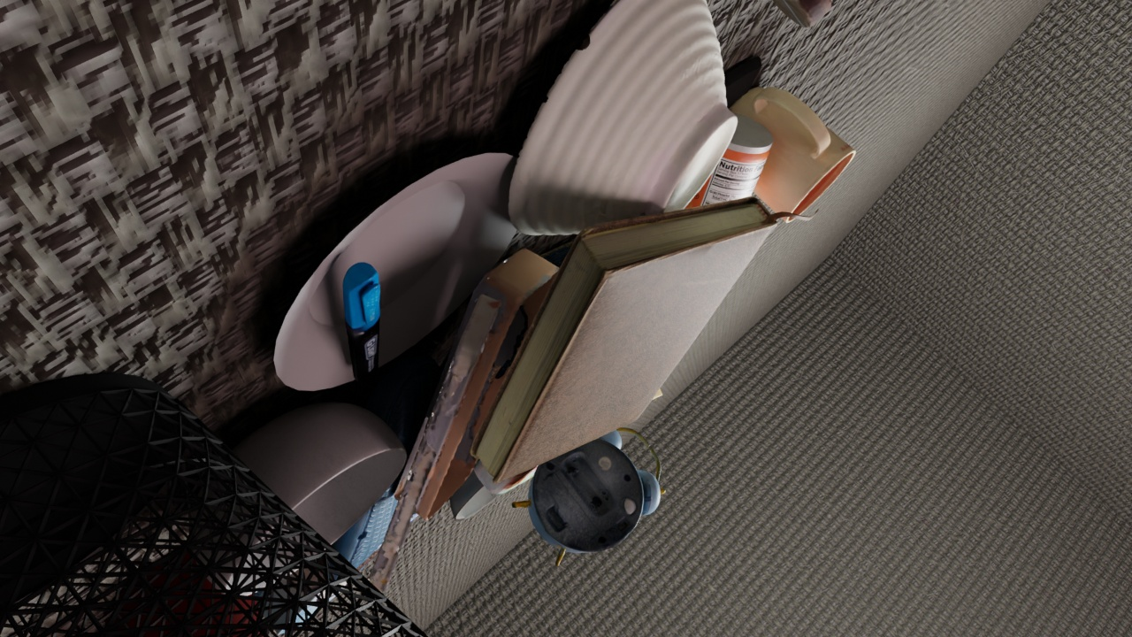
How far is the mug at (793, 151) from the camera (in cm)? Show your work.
Opposite edges: (733, 104), (825, 191)
Physical span parallel to the image plane: about 11.0 cm
Apparent span = sqrt((825 - 733)^2 + (191 - 104)^2) = 127 px
Focal length: about 810 px
Depth = focal length * physical span / apparent span = 810 * 11.0 / 127 = 70.2 cm
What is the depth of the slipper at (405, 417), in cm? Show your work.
Opposite edges: (418, 354), (347, 561)
Physical span parallel to the image plane: about 16.8 cm
Apparent span = sqrt((418 - 347)^2 + (561 - 354)^2) = 219 px
Depth = focal length * physical span / apparent span = 810 * 16.8 / 219 = 62.1 cm
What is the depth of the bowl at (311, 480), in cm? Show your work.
Opposite edges: (274, 418), (368, 512)
Physical span parallel to the image plane: about 8.2 cm
Apparent span = sqrt((368 - 274)^2 + (512 - 418)^2) = 133 px
Depth = focal length * physical span / apparent span = 810 * 8.2 / 133 = 49.9 cm
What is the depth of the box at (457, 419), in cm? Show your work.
Opposite edges: (528, 251), (381, 590)
Physical span parallel to the image plane: about 24.6 cm
Apparent span = sqrt((528 - 381)^2 + (590 - 251)^2) = 369 px
Depth = focal length * physical span / apparent span = 810 * 24.6 / 369 = 54.0 cm
